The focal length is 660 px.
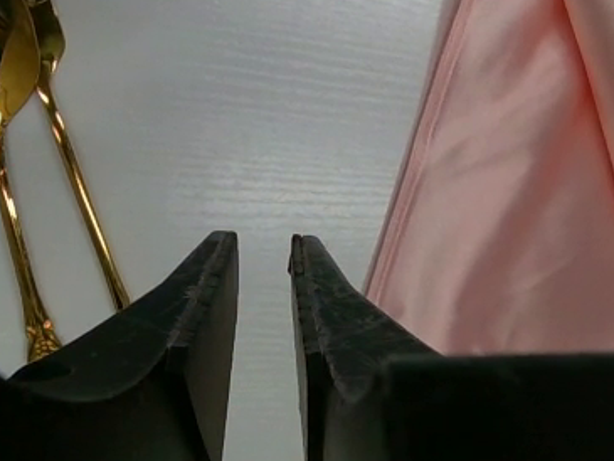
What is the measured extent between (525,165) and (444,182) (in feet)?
0.139

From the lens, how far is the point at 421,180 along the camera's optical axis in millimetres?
284

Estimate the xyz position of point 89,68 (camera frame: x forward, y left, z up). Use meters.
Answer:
(0.217, 0.074, 0.055)

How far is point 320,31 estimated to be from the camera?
24.1 cm

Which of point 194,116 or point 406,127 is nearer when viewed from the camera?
point 194,116

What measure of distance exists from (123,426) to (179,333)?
4.0 centimetres

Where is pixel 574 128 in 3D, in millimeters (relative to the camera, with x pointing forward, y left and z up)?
(303, -123, 47)

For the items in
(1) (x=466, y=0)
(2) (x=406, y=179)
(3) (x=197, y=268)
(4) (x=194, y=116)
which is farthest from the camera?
(2) (x=406, y=179)

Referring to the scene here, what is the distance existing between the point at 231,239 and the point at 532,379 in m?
0.109

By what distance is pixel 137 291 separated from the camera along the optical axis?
0.257 m

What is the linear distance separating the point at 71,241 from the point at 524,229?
0.204 metres

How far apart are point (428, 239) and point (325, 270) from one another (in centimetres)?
18.7

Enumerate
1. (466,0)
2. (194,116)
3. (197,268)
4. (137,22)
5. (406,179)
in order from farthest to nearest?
(406,179), (466,0), (194,116), (137,22), (197,268)

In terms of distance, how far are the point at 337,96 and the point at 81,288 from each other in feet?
0.400

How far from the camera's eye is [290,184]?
26.2 centimetres

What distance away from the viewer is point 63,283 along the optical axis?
0.244m

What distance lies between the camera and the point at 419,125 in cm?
27.3

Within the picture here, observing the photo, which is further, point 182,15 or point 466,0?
point 466,0

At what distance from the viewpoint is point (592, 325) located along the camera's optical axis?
0.358m

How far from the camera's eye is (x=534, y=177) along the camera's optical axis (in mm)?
305

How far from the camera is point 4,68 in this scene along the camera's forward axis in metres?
0.190

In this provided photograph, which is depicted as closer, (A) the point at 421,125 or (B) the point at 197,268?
(B) the point at 197,268

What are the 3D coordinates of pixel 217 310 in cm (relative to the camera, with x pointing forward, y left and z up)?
(10.6, 1.4, -1.3)
